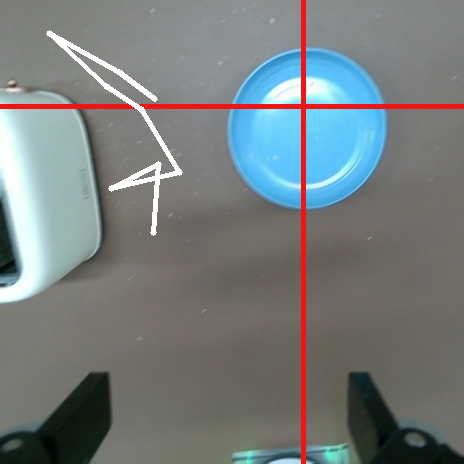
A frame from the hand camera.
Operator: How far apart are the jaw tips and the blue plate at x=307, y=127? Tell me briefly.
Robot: 41.5 centimeters away.
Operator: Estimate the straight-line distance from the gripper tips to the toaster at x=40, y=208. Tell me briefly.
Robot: Around 34.3 centimeters to the toaster at x=40, y=208.
